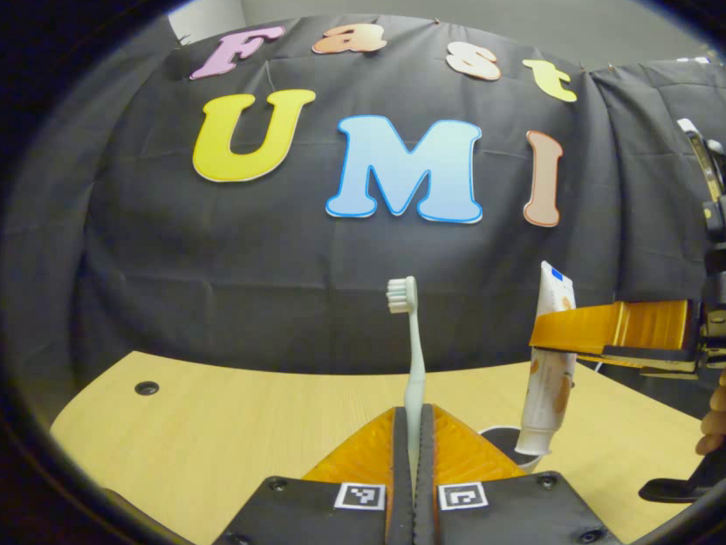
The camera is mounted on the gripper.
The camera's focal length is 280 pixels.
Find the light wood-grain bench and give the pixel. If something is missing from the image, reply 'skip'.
x=221, y=432
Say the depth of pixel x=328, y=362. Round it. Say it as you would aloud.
seventy-five centimetres
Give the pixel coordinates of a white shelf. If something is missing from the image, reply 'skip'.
skip
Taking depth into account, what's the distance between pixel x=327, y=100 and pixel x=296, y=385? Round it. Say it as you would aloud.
eighty-six centimetres
